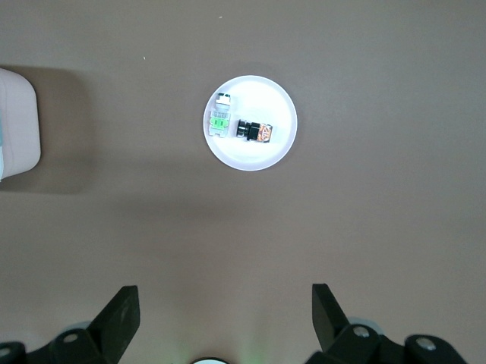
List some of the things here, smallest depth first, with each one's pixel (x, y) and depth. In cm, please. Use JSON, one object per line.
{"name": "white plastic container", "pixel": [20, 142], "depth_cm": 52.8}
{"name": "white round plate", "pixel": [260, 99], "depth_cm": 57.6}

